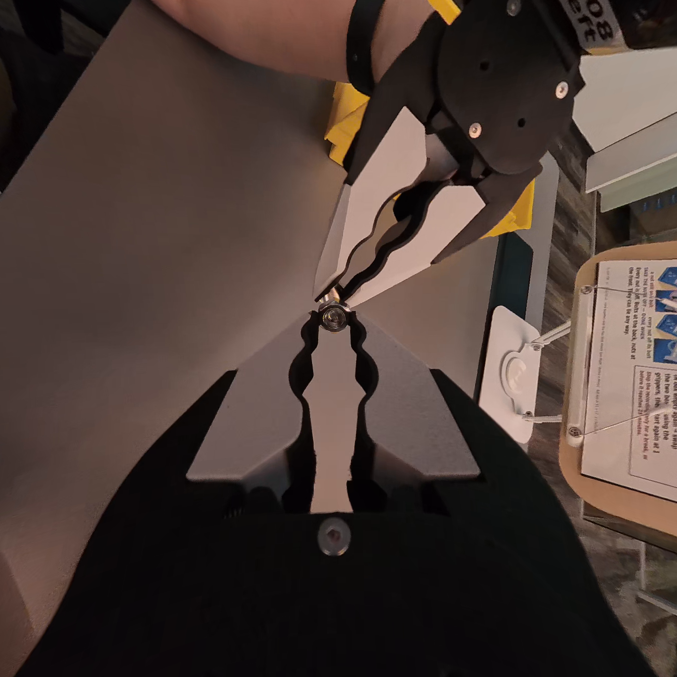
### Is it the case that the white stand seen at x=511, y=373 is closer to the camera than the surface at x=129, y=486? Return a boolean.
False

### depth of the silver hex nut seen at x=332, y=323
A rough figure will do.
Approx. 0.15 m.

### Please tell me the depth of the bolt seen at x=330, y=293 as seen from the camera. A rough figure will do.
Approx. 0.17 m.

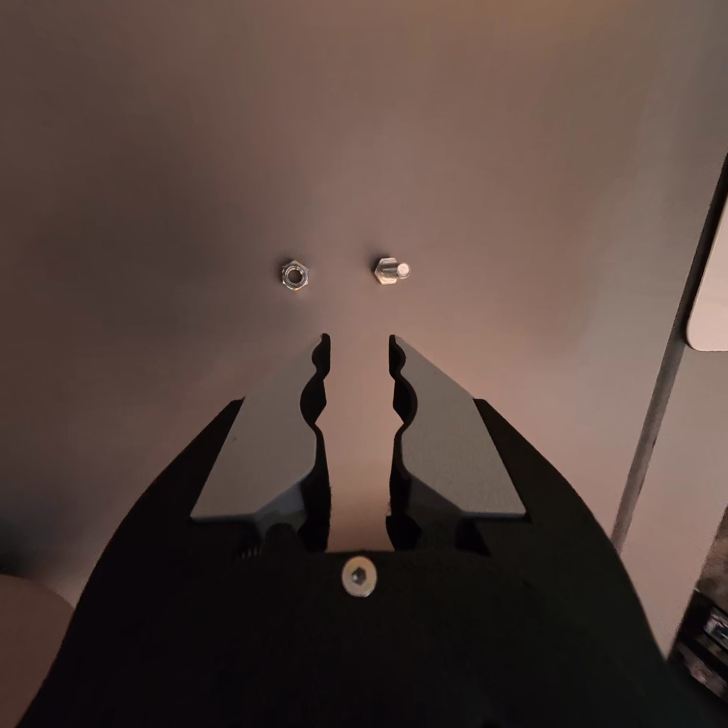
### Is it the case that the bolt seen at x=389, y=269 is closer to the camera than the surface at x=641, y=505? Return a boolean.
True

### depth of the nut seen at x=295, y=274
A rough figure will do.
Approx. 0.20 m.

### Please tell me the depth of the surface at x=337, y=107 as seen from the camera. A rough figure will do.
Approx. 0.18 m.

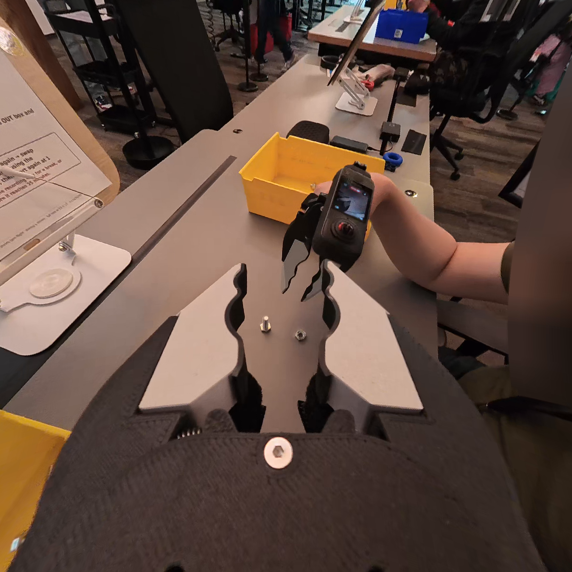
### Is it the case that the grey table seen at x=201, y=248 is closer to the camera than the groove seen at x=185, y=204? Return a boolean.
True

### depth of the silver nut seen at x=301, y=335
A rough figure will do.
Approx. 0.41 m.

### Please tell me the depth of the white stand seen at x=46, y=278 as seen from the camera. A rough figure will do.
Approx. 0.42 m.

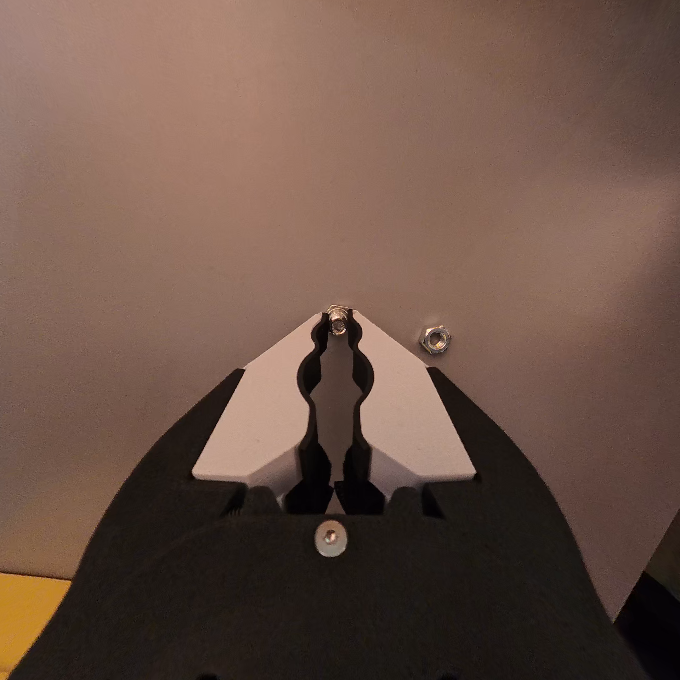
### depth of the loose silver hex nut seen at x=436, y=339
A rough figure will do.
Approx. 0.18 m.

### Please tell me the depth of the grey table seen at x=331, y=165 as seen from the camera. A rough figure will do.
Approx. 0.16 m.

